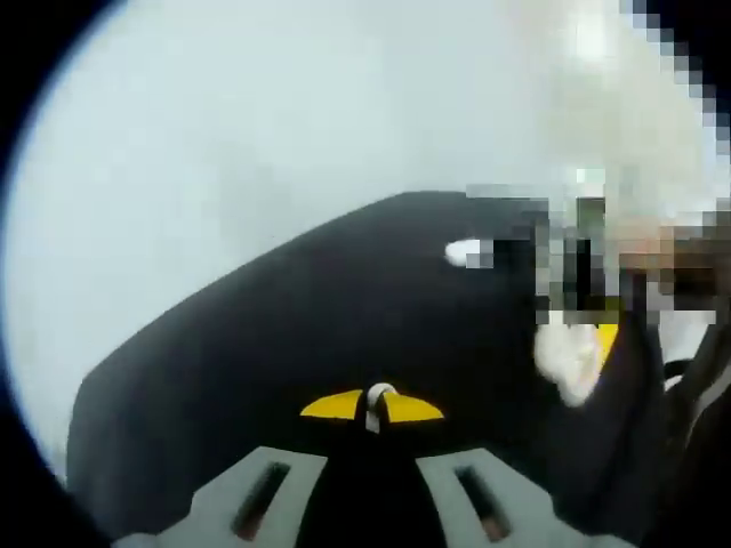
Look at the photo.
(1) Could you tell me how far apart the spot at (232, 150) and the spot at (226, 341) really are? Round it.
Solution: About 0.40 m
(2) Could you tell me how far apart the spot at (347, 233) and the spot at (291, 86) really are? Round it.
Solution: About 0.40 m
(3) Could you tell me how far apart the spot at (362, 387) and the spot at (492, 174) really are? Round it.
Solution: About 0.69 m
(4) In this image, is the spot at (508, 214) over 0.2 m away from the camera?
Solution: Yes
